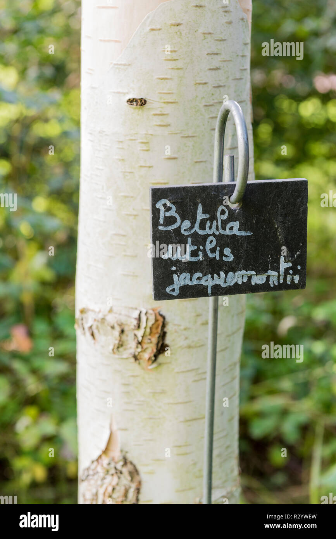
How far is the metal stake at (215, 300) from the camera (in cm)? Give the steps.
Edge pixels: (223, 105), (210, 503)
True span ≈ 25.2 cm
Span in the image = √((223 - 210)² + (503 - 105)²) = 398 px
Focal length ≈ 1380 px
Depth = focal length · true span / span in the image = 1380 · 25.2 / 398 = 87.4 cm
